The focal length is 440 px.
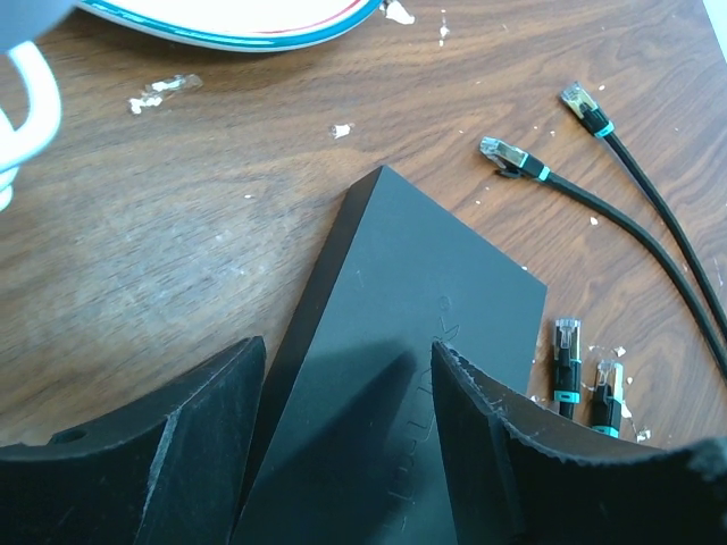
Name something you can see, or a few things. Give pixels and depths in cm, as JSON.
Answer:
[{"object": "flat matte black switch box", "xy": [420, 308], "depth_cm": 16.0}]

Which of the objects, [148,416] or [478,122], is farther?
[478,122]

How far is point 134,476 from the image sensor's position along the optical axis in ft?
0.219

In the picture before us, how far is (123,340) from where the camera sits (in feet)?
0.433

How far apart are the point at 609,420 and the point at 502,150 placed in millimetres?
155

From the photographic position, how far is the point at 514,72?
0.260 meters

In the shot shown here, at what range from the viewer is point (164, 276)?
5.55 inches

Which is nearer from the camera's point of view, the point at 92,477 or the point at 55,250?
the point at 92,477

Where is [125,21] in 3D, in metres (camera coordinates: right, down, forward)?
(-0.070, -0.073, 0.125)

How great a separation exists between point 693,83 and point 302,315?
0.459m

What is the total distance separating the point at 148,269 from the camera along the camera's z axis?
0.455 ft

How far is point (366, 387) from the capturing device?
0.470 ft

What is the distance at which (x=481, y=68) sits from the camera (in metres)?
0.243

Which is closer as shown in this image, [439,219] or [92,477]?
[92,477]

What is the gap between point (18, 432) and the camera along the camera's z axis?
0.116 meters

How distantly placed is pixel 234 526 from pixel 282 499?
0.014m

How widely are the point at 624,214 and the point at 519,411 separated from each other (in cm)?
25.6

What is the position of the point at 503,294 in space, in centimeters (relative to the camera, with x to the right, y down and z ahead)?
(5.5, 0.8, 18.3)
